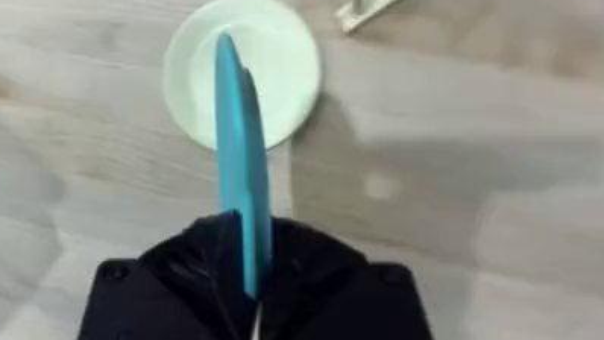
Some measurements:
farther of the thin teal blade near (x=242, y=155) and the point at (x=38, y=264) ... The point at (x=38, y=264).
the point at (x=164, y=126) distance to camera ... 41.5 centimetres.
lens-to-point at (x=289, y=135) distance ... 39.9 centimetres.
